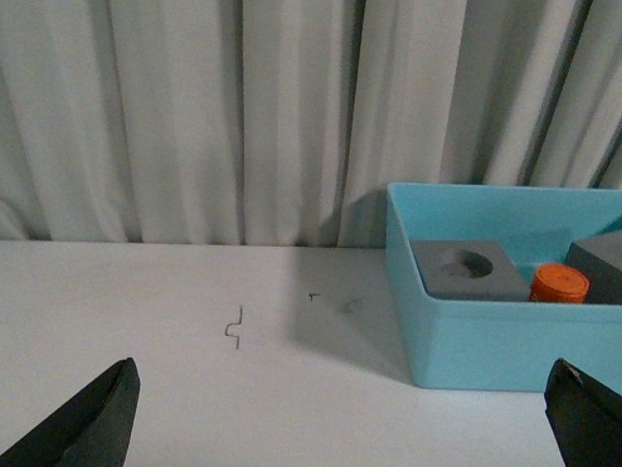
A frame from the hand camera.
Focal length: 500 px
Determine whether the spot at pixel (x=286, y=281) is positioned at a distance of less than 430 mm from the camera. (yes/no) No.
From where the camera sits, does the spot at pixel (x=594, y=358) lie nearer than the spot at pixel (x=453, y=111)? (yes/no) Yes.
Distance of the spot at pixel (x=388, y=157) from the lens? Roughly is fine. About 581 mm.
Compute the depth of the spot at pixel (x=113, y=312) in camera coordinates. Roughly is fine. About 520 mm.
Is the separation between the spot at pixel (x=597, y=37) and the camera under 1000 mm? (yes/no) Yes.
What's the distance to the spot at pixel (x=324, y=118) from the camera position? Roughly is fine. About 563 mm.
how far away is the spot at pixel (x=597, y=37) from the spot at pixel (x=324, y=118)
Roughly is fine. About 286 mm.
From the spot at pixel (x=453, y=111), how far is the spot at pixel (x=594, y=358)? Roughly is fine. About 295 mm.
